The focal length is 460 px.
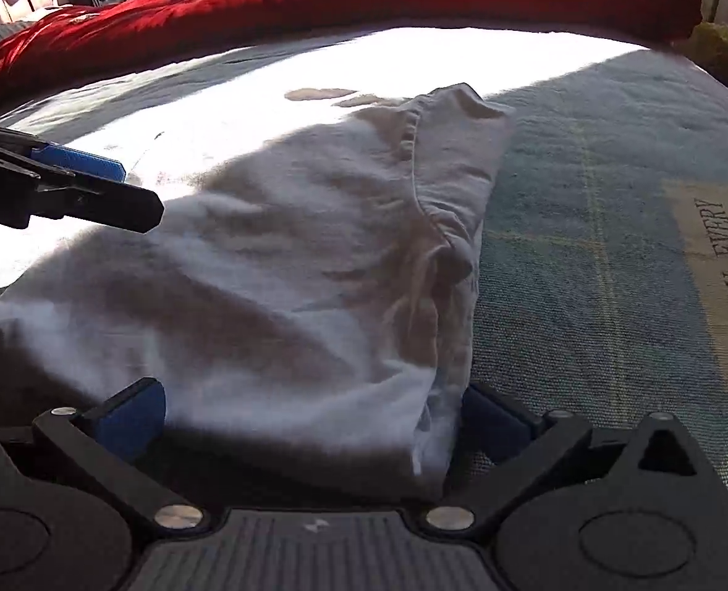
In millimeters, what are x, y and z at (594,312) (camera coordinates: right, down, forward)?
(94, 8, 171)

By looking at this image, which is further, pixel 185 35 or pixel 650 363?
pixel 185 35

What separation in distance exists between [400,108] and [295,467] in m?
0.21

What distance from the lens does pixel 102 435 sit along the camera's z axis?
0.280ft

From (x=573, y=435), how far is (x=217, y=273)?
0.465 ft

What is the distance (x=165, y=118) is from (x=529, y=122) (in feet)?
1.11

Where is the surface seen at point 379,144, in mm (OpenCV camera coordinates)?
(9, -80, 236)

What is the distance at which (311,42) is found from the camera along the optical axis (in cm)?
57.7

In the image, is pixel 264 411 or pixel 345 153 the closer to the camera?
pixel 264 411

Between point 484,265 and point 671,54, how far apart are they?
596 mm

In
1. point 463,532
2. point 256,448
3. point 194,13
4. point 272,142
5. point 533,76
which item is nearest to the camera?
point 463,532

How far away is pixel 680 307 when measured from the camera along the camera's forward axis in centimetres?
16.7

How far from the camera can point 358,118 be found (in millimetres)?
262

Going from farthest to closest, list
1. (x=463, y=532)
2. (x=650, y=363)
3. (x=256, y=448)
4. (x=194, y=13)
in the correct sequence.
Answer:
(x=194, y=13)
(x=650, y=363)
(x=256, y=448)
(x=463, y=532)

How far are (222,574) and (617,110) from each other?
0.40 meters

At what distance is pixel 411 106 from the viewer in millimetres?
250

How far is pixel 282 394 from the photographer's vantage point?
14.1 cm

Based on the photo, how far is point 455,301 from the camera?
0.16m

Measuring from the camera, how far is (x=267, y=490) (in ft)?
0.42

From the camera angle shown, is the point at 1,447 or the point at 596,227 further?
the point at 596,227

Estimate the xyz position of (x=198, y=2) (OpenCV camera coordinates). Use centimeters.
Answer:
(-31.1, -57.5, 72.5)

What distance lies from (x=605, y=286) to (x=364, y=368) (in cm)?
11.5

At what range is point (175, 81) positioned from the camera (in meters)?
0.54
